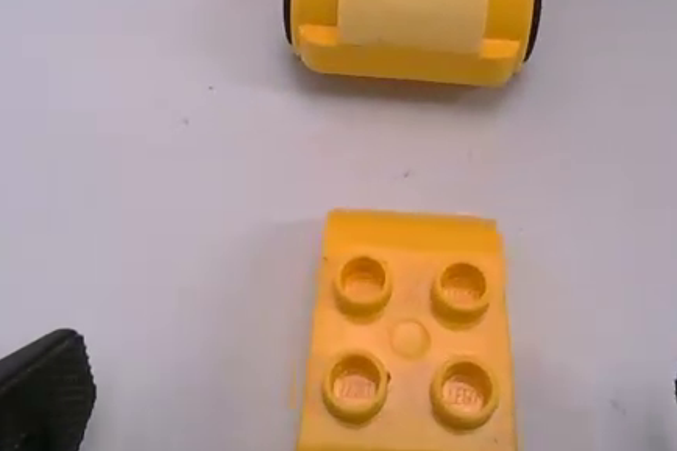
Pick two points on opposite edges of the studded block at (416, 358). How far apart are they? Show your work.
True size ≈ 3.1 cm
Endpoints: (308, 358), (512, 358)
Apparent size = 512 - 308 = 204 px
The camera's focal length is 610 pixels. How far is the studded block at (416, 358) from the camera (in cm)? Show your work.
Depth = focal length · true size / apparent size = 610 · 3.1 / 204 = 9.3 cm
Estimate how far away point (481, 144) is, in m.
0.147
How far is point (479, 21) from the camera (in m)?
0.133
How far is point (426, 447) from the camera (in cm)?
8.5
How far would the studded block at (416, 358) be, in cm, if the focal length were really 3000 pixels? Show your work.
Depth = focal length · true size / apparent size = 3000 · 3.1 / 204 = 45.6 cm
